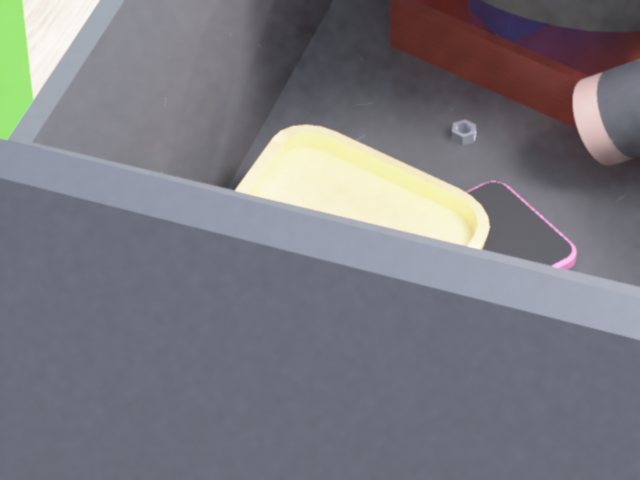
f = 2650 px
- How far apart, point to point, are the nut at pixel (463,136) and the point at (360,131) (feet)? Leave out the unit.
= 0.2
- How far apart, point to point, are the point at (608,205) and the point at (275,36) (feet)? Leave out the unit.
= 0.7
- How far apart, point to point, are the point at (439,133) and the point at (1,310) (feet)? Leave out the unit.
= 1.7
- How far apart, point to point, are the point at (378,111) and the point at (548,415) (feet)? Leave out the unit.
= 1.9
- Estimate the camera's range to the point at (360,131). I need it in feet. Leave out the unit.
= 4.9
